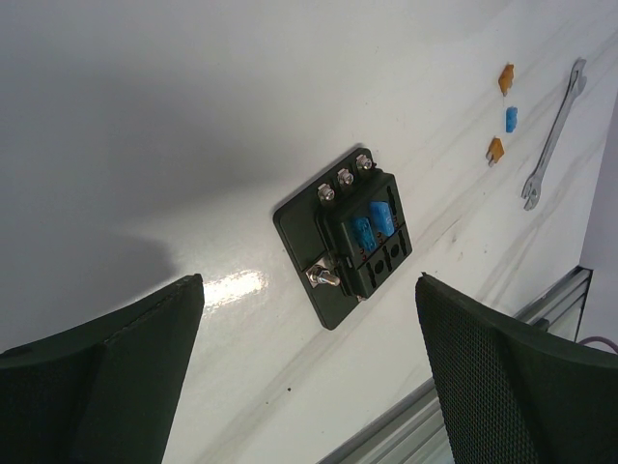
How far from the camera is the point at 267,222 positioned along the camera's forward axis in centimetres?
18.2

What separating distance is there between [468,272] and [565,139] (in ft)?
0.733

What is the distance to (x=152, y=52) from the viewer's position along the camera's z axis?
0.435 feet

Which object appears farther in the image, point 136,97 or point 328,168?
point 328,168

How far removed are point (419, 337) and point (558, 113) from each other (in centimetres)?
28.6

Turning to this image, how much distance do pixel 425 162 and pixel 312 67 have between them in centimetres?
11.4

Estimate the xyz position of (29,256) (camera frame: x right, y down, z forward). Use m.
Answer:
(-0.092, 0.008, 0.123)

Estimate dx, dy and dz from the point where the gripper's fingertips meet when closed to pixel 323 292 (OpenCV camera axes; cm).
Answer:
(1.4, 1.4, 5.9)

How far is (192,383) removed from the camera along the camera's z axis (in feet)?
0.571

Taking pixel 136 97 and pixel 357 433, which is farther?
pixel 357 433

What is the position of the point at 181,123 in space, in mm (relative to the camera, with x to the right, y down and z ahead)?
(-49, -42, 144)

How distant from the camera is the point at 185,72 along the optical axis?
14.1cm

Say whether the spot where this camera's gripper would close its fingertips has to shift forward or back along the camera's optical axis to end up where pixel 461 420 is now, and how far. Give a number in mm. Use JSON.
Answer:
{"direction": "back", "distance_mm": 44}

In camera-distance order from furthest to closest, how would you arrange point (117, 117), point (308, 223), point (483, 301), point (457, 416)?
point (483, 301), point (308, 223), point (117, 117), point (457, 416)

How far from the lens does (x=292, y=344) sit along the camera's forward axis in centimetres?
21.1

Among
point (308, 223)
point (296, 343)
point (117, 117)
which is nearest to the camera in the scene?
point (117, 117)

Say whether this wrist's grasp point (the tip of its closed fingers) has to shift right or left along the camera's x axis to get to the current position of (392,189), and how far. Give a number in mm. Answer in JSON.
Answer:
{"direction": "right", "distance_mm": 51}

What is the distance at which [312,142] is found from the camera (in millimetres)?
188

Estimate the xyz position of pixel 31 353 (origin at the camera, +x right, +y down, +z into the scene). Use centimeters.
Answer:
(-5.5, 2.3, 7.3)

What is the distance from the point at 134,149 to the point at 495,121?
0.282 m

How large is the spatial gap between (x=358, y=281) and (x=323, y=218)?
0.138ft

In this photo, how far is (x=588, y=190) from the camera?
1.767ft

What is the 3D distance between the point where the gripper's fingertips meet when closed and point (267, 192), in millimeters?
48

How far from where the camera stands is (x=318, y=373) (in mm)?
231

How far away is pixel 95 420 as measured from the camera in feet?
0.257

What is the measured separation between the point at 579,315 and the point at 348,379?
2.078 feet

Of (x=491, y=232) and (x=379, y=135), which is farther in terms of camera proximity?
(x=491, y=232)
